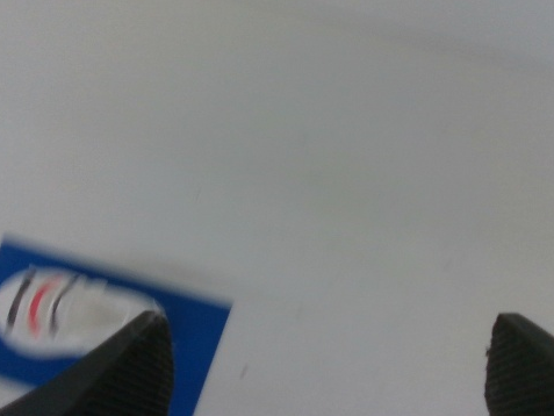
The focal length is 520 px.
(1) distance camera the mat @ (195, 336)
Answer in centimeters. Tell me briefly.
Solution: Maybe 42.8 centimeters.
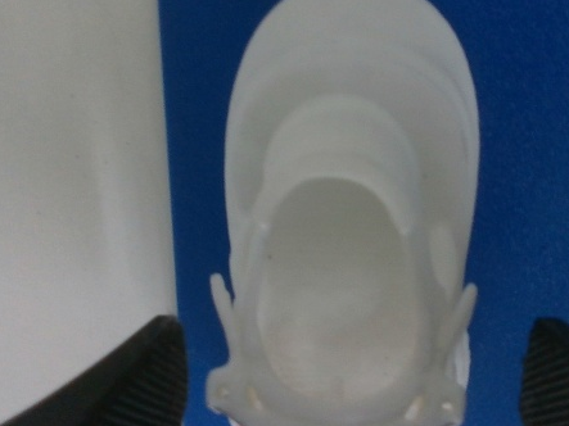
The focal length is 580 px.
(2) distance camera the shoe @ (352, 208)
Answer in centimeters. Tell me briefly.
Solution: Maybe 13.7 centimeters.
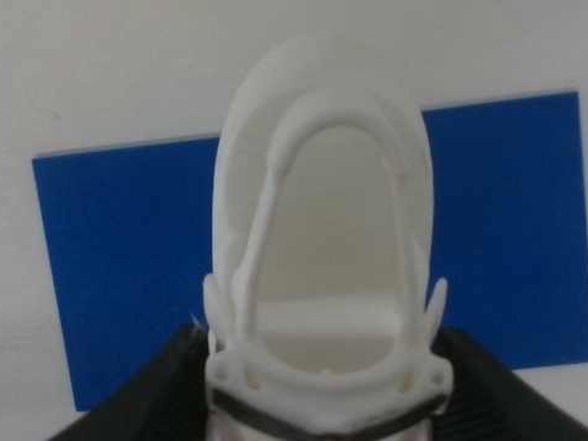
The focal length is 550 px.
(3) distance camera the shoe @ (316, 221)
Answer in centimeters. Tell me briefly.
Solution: Maybe 14.2 centimeters.
